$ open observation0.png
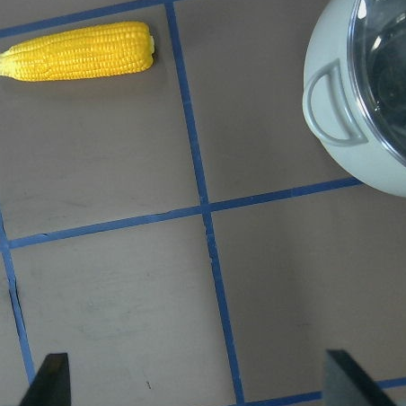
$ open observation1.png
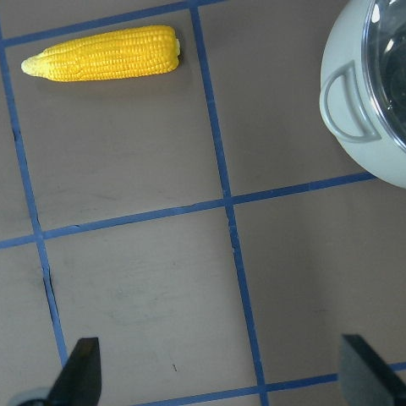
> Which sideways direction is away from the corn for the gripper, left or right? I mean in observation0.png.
Right
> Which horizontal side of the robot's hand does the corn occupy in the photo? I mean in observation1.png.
Left
